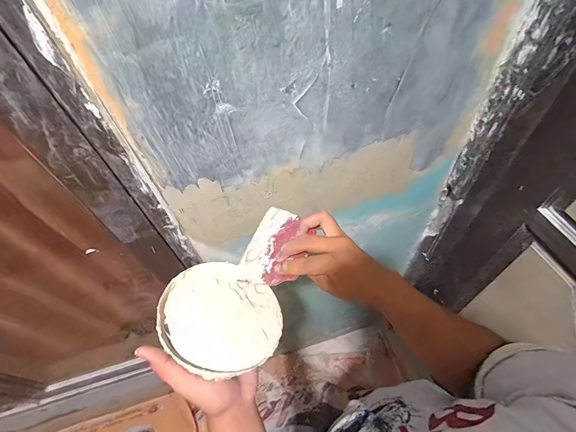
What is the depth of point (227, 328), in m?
0.371
